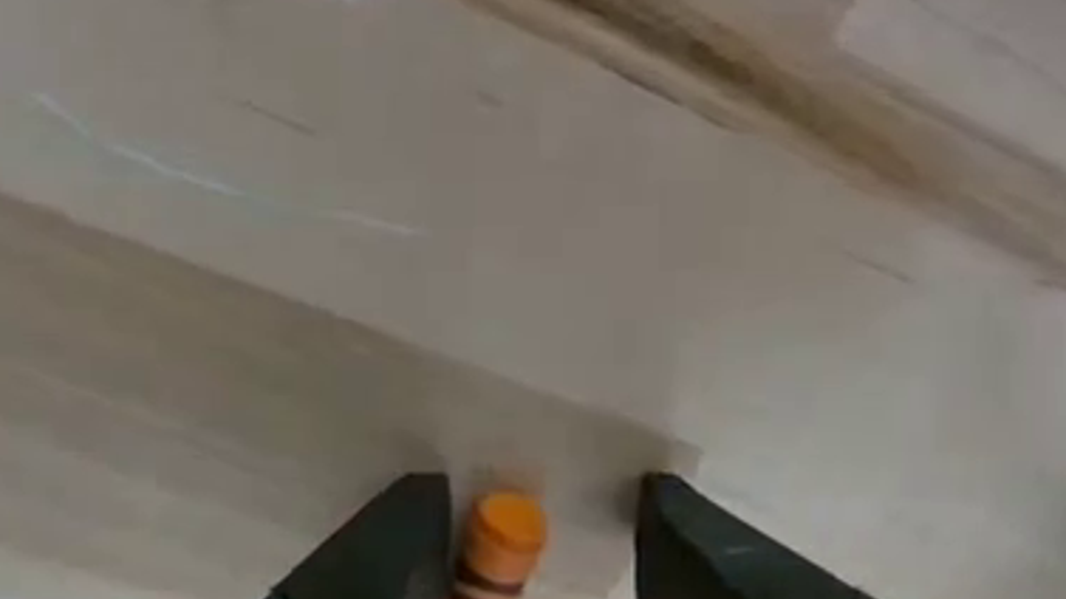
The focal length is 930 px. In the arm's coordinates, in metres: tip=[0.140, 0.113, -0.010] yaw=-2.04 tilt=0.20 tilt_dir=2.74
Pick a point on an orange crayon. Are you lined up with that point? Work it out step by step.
Orange crayon: pixel (479, 583)
Where the gripper would land: (554, 524)
Offset right in the image: about -0.009 m
Offset up in the image: about -0.005 m
Image right, in the arm's axes = (cos(yaw), sin(yaw)) = (cos(-2.04), sin(-2.04)) = (-0.452, -0.892)
Image up, in the arm's axes = (-sin(yaw), cos(yaw)) = (0.892, -0.452)
Move = offset right * image right + offset up * image up = -0.009 * (-0.452, -0.892) + (-0.005) * (0.892, -0.452) = (0.000, 0.010) m
New position = tip + move = (0.140, 0.113) + (0.000, 0.010) = (0.140, 0.123) m
Length of the move = sqrt(0.000^2 + 0.010^2) = 0.010 m
Lined up (within 0.02 m)? 0.010 < 0.02, so yes
